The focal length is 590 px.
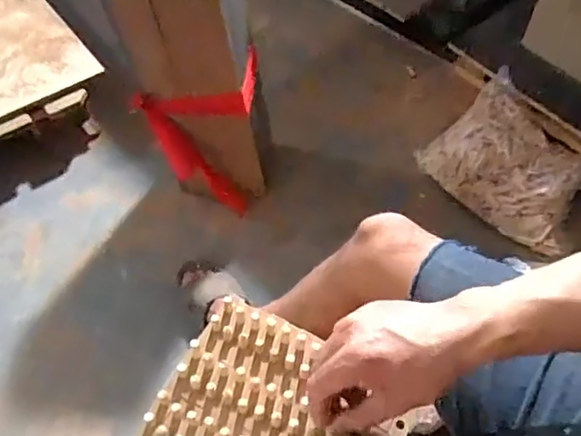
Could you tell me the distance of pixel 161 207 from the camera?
1.111 metres

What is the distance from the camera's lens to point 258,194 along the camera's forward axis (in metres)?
1.187

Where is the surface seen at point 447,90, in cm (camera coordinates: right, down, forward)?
(40.2, -32.5, 149.9)

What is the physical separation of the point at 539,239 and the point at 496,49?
25.22 inches

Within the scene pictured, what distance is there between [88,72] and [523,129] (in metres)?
0.928

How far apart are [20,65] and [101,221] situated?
1.349 ft

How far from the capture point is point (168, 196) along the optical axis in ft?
3.668

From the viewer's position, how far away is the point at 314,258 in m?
1.217

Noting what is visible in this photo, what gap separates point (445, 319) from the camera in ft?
1.392

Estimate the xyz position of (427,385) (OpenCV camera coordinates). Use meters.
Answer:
(0.101, 0.124, 0.433)

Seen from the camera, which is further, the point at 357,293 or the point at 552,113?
the point at 552,113

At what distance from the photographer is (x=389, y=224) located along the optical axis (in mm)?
684

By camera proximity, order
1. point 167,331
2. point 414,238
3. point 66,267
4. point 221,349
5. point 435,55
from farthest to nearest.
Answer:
point 435,55 > point 66,267 > point 167,331 > point 414,238 > point 221,349

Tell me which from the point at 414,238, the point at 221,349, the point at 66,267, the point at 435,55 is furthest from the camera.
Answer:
the point at 435,55

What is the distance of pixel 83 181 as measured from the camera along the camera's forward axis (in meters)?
1.259

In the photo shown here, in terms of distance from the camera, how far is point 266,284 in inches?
45.54

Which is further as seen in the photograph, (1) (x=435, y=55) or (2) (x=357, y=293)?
(1) (x=435, y=55)

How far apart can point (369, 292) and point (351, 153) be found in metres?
0.695

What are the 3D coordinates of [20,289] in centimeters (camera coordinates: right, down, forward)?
(-46.5, 12.4, 102.4)

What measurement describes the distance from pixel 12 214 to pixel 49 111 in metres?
0.233

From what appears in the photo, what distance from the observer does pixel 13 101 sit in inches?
48.23

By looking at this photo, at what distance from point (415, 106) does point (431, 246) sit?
91.3cm

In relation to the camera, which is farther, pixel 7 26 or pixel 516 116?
pixel 7 26
